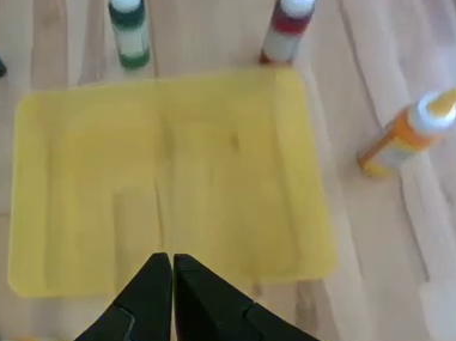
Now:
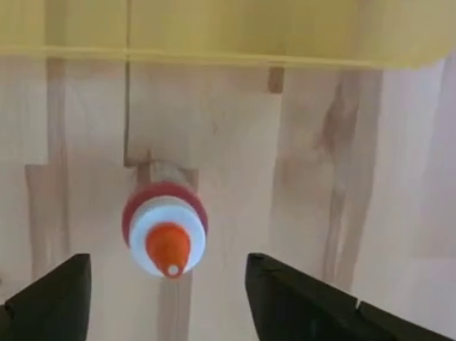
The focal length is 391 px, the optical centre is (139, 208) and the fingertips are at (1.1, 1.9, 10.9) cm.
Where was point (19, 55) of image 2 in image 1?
[100, 293]
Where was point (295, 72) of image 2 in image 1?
[268, 284]
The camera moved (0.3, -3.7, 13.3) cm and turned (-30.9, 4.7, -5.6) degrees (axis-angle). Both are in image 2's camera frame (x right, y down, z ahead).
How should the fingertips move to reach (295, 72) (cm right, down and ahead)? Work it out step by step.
In image 1: (268, 284)
Lens distortion: small
Without the rotation = (268, 284) rotated by (30.9, -4.7, 5.6) degrees = (239, 79)
Shift in x = 239 - 295 = -56 px
Pixels from centre = 239 - 139 = 100 px
Depth = (focal length * move right - pixels from centre * move ahead) / shift = (391 * 0.3 - 100 * 13.3) / (-56) = (117.3 - 1330) / (-56) = -1212.7 / (-56) = 21.7 cm
Right of the camera = (x - centre x) * depth / focal length = (295 - 139) * 21.7 / 391 = 8.7 cm
Down from the camera = (y - centre y) * depth / focal length = (72 - 208) * 21.7 / 391 = -7.5 cm
Offset = (right, down, depth) - fingertips = (8.7, -7.5, 21.7) - (1.1, 1.9, 10.9) = (7.6, -9.4, 10.8) cm
Would closing now pinch that exact spot? no
